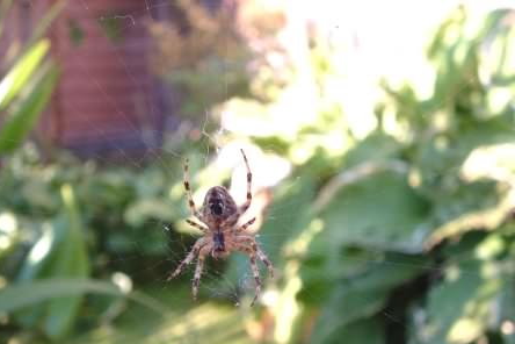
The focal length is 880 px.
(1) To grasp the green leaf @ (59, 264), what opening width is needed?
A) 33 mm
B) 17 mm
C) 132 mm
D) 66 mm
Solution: D
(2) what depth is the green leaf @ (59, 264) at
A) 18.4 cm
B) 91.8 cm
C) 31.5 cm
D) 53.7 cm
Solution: B
